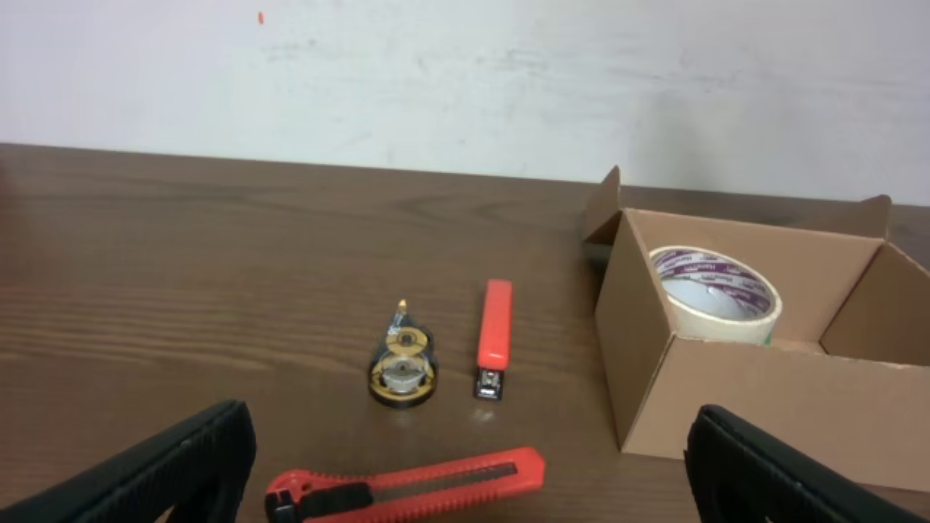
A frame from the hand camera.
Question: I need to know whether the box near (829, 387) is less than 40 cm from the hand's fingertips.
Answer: Yes.

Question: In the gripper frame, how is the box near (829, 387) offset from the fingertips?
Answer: Right 18.2 cm / down 8.8 cm / forward 11.4 cm.

